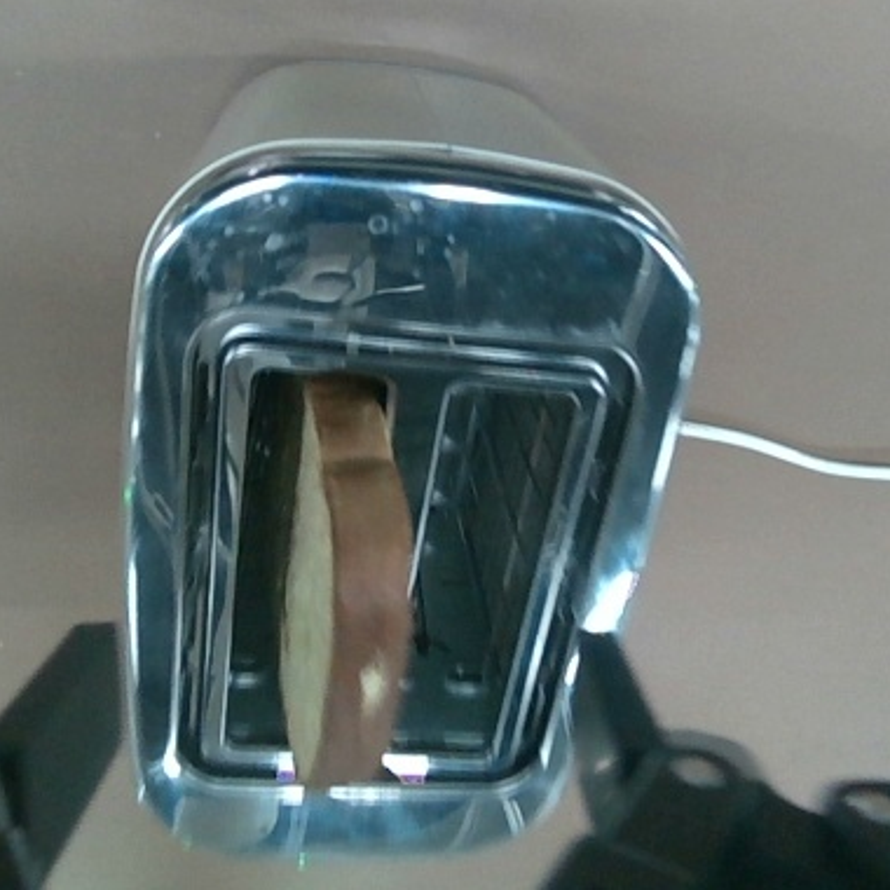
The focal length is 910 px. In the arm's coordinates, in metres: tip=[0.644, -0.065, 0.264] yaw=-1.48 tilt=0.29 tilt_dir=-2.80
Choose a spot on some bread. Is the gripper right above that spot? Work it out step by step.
Bread: pixel (347, 610)
Going straight down, the gripper lands at: (347, 499)
Error right in the picture ~ -0.001 m
Error up in the picture ~ -0.020 m
Picture right, in the arm's axes = (cos(yaw), sin(yaw)) = (cos(-1.48), sin(-1.48)) = (0.091, -0.996)
Picture up, in the arm's axes = (-sin(yaw), cos(yaw)) = (0.996, 0.091)
Move = error right * picture right + error up * picture up = -0.001 * (0.091, -0.996) + (-0.020) * (0.996, 0.091) = (-0.020, -0.001) m
Goal = tip + move = (0.644, -0.065) + (-0.020, -0.001) = (0.624, -0.066) m
Distance to move = sqrt((-0.020)**2 + (-0.001)**2) = 0.02002 m
Lined up (within 0.02 m)? 0.02002 >= 0.02, so no
